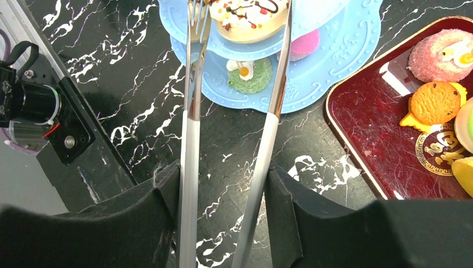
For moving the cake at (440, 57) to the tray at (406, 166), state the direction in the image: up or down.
down

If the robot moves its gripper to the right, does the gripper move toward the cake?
yes

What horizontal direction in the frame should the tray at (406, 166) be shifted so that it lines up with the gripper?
left

